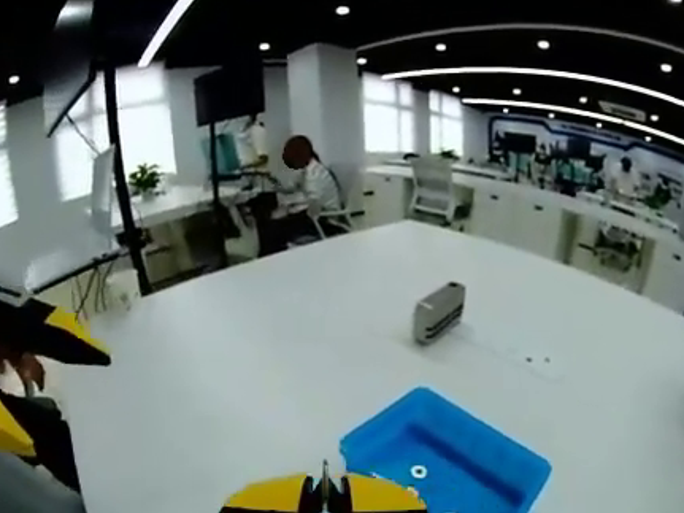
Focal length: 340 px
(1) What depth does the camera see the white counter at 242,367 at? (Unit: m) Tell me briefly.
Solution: Maybe 0.44 m.
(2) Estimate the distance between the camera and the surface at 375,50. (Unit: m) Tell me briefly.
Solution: About 4.25 m from the camera.
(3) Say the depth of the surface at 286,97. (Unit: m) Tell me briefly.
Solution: 4.57 m.
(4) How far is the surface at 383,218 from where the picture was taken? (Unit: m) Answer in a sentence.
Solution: It's 3.53 m away.
